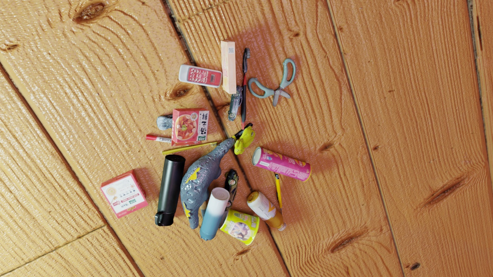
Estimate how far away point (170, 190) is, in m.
1.156
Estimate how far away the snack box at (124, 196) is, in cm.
117.9
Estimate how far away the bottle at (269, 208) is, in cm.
131.8
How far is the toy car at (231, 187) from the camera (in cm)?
125.3
